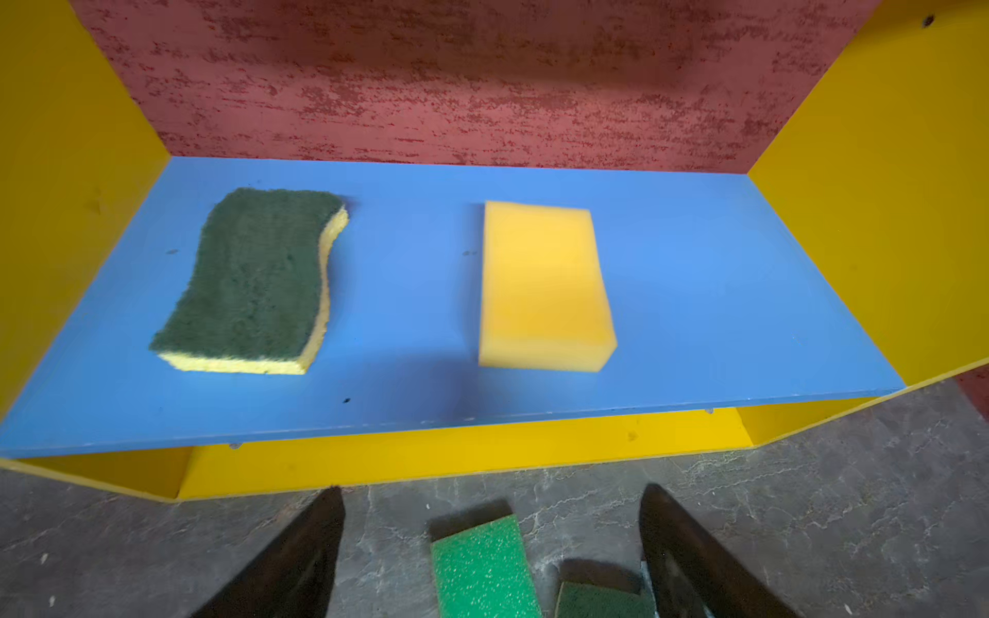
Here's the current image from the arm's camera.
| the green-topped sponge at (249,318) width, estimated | 7 cm |
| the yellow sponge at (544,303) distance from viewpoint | 19 cm |
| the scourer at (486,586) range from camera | 24 cm |
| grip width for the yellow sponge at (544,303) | 7 cm |
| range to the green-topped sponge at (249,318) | 17 cm |
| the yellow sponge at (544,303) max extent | 10 cm |
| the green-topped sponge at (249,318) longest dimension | 11 cm |
